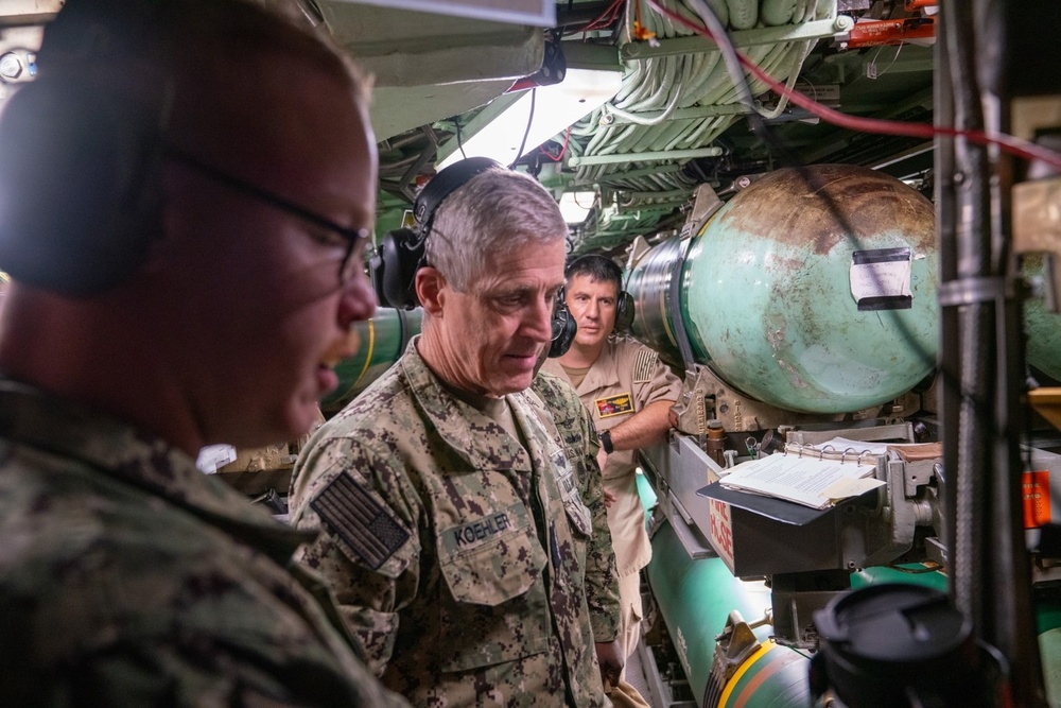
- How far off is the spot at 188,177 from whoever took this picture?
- 47.6 centimeters
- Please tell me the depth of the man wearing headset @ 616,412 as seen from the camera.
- 218.2 centimeters
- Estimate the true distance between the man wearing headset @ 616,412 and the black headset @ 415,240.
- 126.0 centimeters
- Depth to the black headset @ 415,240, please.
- 101.5 centimeters
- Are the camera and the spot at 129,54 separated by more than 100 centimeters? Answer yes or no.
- no
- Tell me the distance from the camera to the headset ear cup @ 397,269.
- 101.7 centimeters
